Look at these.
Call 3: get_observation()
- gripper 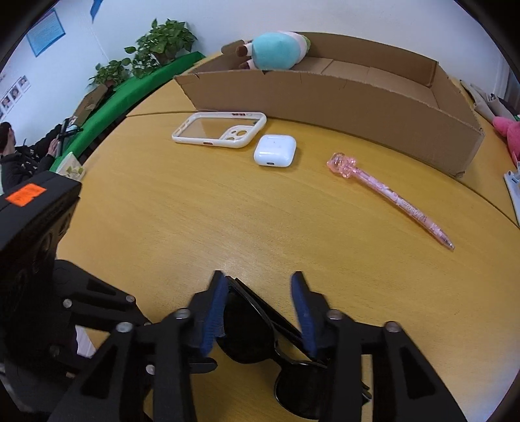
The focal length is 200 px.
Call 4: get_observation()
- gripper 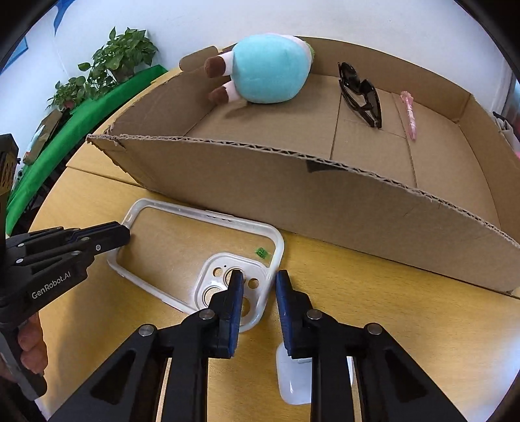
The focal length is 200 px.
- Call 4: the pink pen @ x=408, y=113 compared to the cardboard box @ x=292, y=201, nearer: The cardboard box
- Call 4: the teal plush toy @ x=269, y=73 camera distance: 168 mm
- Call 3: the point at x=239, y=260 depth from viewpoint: 172 mm
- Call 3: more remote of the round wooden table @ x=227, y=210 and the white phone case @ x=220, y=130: The white phone case
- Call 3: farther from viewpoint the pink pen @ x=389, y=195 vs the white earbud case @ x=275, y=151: The white earbud case
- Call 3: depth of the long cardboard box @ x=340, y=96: 171 mm
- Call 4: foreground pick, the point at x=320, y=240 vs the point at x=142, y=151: The point at x=142, y=151
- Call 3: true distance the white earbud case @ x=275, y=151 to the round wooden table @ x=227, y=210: 80 mm
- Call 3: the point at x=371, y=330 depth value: 60 mm
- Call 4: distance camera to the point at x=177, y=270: 140 mm
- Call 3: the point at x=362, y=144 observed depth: 205 mm
